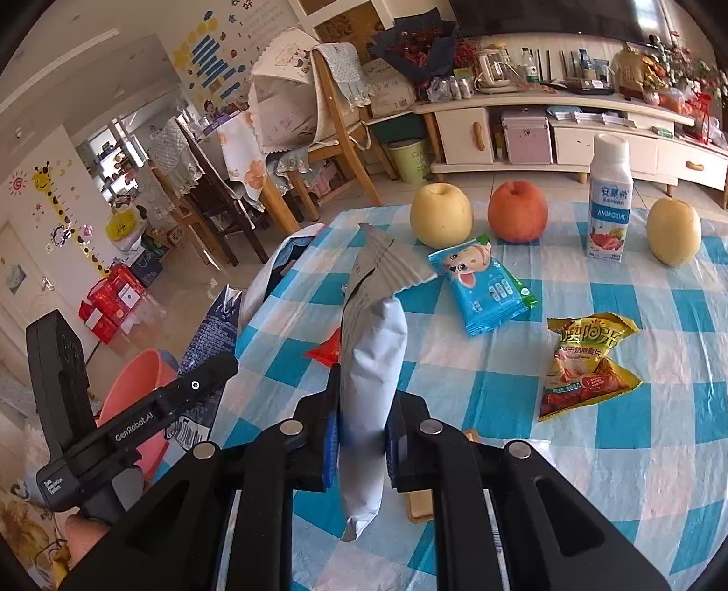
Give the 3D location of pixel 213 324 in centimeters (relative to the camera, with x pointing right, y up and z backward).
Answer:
(-10.6, -2.0, -18.2)

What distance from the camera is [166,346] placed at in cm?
146.9

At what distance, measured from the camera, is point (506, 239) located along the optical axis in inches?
12.56

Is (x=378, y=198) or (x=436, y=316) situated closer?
(x=436, y=316)

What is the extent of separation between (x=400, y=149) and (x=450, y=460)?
64.53 inches

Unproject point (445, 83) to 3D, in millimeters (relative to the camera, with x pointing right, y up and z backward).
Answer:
(378, 986, -1026)

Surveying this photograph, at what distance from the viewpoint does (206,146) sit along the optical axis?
3.838ft

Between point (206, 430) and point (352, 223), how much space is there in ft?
1.390

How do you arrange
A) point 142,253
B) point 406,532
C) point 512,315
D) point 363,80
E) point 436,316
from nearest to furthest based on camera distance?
point 406,532
point 512,315
point 436,316
point 363,80
point 142,253

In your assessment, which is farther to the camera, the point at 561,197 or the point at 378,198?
the point at 378,198

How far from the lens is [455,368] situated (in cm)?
24.4

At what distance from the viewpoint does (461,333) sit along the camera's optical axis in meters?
0.267

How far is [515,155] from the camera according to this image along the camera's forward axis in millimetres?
1094

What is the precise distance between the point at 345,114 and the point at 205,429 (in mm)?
1445

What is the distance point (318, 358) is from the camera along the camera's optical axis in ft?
0.906

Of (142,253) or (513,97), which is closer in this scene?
(513,97)

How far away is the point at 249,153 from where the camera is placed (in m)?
1.230

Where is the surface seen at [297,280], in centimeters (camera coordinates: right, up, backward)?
(-10.2, 2.4, -43.8)

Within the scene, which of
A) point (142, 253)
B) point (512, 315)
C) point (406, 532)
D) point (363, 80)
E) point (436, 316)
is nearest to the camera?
point (406, 532)

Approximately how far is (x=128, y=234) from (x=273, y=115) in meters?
2.468

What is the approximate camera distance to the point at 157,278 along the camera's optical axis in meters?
2.585

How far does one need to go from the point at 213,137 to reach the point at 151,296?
194.8 cm

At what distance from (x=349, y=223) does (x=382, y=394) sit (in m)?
0.455
